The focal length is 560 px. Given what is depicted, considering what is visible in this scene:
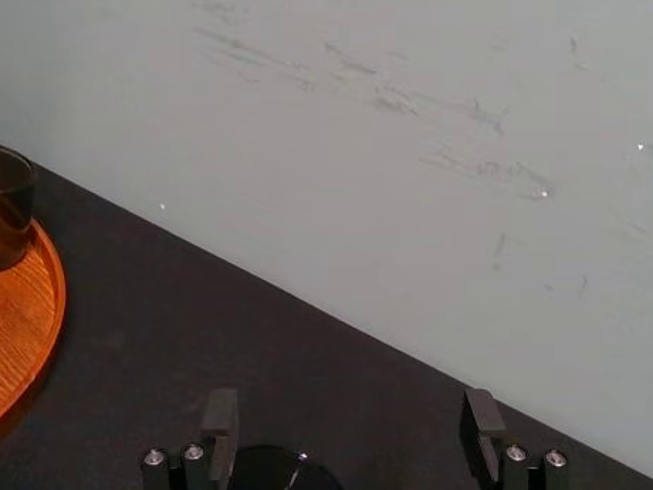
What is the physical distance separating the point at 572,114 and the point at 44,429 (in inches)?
13.86

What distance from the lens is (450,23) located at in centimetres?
35.6

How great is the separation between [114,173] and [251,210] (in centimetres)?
12.9

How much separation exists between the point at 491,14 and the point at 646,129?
121 mm

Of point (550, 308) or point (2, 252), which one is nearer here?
point (2, 252)

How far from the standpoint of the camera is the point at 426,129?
38.5 cm

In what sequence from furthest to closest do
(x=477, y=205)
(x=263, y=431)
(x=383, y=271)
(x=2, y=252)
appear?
(x=383, y=271), (x=477, y=205), (x=2, y=252), (x=263, y=431)

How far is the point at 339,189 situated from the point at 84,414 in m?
0.227

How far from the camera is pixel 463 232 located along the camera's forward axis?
1.321 ft

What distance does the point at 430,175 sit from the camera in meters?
0.395

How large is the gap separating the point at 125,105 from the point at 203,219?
0.110 meters

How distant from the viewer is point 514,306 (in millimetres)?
410

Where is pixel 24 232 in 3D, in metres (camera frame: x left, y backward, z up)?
(0.190, -0.352, 0.008)

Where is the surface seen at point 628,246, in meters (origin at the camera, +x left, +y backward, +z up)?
(-0.204, -0.374, -0.001)

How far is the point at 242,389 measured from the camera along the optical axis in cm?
33.9

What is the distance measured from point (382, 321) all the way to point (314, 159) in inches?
5.44

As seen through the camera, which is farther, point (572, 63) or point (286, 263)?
point (286, 263)

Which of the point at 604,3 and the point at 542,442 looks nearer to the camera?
the point at 604,3

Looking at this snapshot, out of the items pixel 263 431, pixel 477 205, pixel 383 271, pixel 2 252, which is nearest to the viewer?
pixel 263 431

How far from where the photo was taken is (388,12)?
0.365m

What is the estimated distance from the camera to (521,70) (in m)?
0.354

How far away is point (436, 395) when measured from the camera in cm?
40.2

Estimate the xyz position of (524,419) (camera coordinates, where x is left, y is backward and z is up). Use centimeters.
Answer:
(-14.7, -41.3, -13.0)
